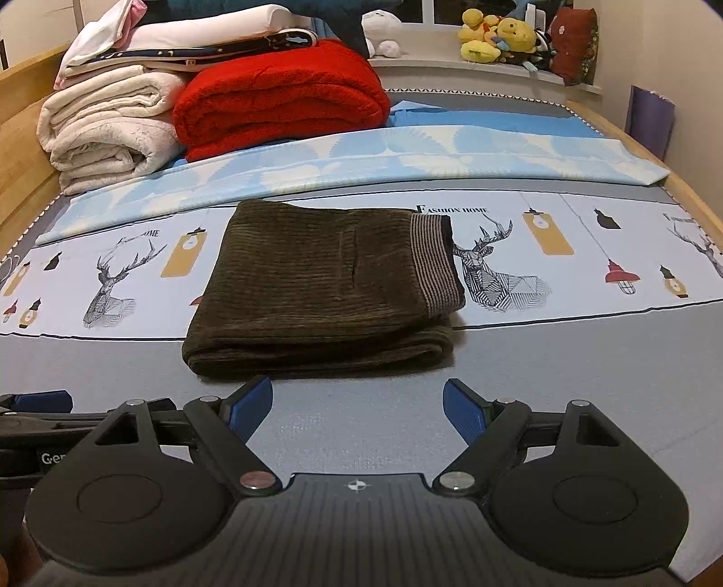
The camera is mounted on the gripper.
### Which is closer to where the photo was taken from, the surface at 497,242 or the surface at 343,121?
the surface at 497,242

### Which is closer to where the photo was taken from, the surface at 626,247 or the surface at 312,414?
the surface at 312,414

### Which is closer to where the photo was taken from, the surface at 82,187 or the surface at 420,18?
the surface at 82,187

### Depth of the surface at 589,150 from the viewer?
approx. 73.0 centimetres

### Give me the direct distance from the surface at 420,18 to the surface at 343,121.
approx. 150.1 centimetres

### The surface at 82,187 from the surface at 312,414, distance?
approx. 114.4 centimetres

